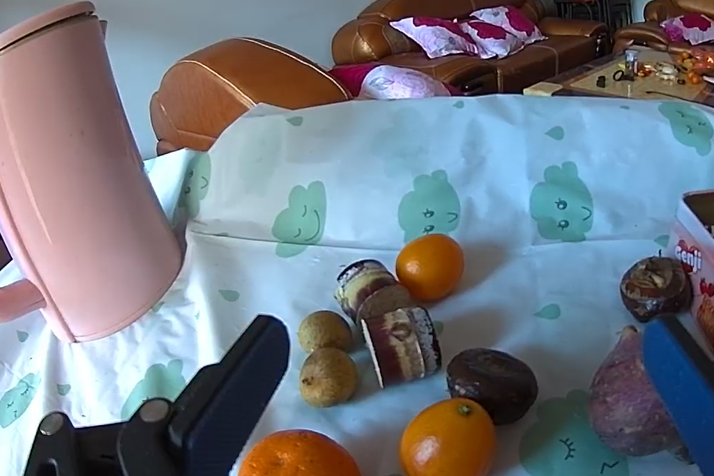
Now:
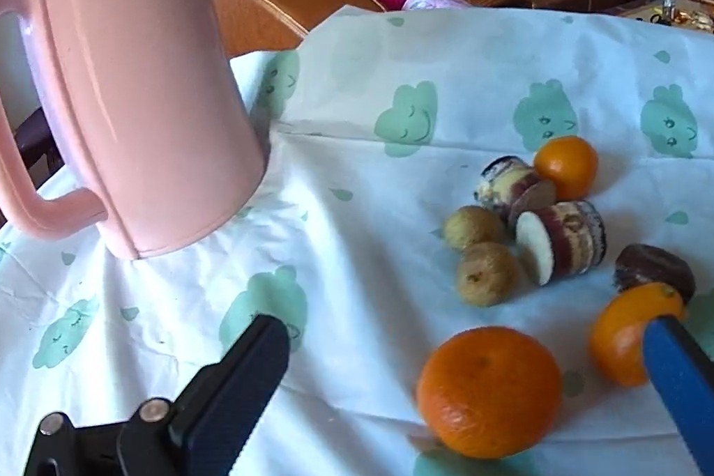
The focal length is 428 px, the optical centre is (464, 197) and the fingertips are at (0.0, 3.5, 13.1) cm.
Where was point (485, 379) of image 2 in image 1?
[279, 475]
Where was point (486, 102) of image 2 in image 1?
[371, 199]
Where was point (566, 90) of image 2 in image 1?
[451, 180]
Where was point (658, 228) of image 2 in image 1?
[524, 324]
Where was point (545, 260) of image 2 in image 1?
[376, 367]
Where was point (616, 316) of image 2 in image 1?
[414, 430]
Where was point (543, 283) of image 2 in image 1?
[381, 387]
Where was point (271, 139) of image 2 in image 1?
[186, 238]
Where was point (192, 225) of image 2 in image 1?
[115, 316]
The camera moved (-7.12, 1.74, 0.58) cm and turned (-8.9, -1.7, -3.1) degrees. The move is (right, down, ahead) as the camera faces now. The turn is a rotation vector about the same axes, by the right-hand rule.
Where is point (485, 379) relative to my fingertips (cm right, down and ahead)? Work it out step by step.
Match in image 1: (279, 475)
Lens distortion: too large to triangulate
Depth: about 12.0 cm
Right of the camera: about 0.6 cm
Down from the camera: about 5.5 cm
From the fingertips = (right, down, depth) - fingertips = (0.6, 5.5, 12.0) - (0.0, 3.5, 13.1) = (0.6, 2.0, -1.1) cm
If I closed now, would that point be between the fingertips? maybe
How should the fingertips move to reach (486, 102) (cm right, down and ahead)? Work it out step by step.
Match in image 1: (371, 199)
Lens distortion: small
Without the rotation = (371, 199) rotated by (8.9, 1.7, 3.1) degrees = (385, 127)
Shift in x = 385 - 486 = -101 px
Pixels from centre = 385 - 464 = -79 px
Depth = (focal length * move right - pixels from centre * move ahead) / shift = (428 * (-7.12) - (-79) * 0.58) / (-101) = (-3047.36 - (-45.82)) / (-101) = -3001.54 / (-101) = 29.7 cm
Right of the camera = (x - centre x) * depth / focal length = (486 - 464) * 29.7 / 428 = 1.5 cm
Down from the camera = (y - centre y) * depth / focal length = (102 - 197) * 29.7 / 428 = -6.6 cm
From the fingertips = (right, down, depth) - fingertips = (1.5, -6.6, 29.7) - (0.0, 3.5, 13.1) = (1.5, -10.1, 16.6) cm
If I closed now, would that point be between the fingertips? no
